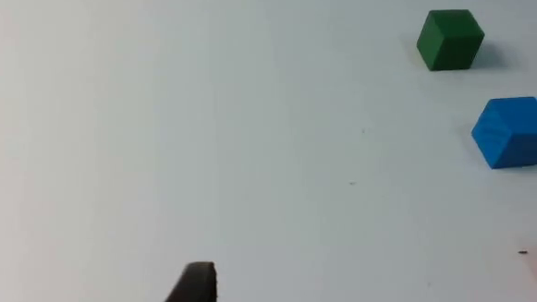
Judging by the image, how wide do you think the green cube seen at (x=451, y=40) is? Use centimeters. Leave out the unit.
7.5
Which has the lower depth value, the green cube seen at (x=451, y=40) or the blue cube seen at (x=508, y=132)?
blue cube
